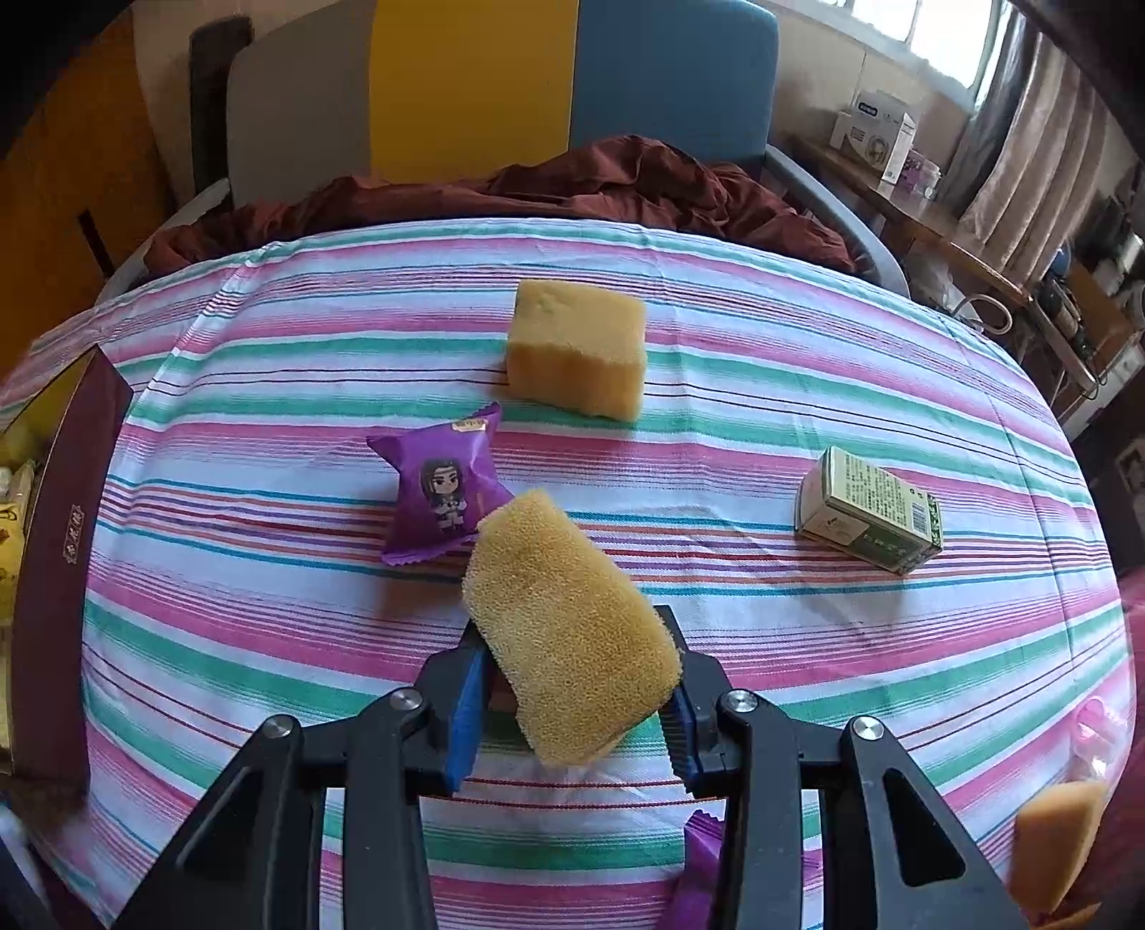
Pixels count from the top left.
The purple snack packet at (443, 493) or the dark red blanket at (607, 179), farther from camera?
the dark red blanket
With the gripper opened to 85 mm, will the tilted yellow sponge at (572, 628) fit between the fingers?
yes
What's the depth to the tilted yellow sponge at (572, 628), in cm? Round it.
approx. 9 cm
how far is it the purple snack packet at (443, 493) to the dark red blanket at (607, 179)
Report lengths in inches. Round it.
approx. 16 in
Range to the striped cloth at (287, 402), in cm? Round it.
approx. 19 cm
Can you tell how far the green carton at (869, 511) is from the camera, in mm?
approx. 149 mm
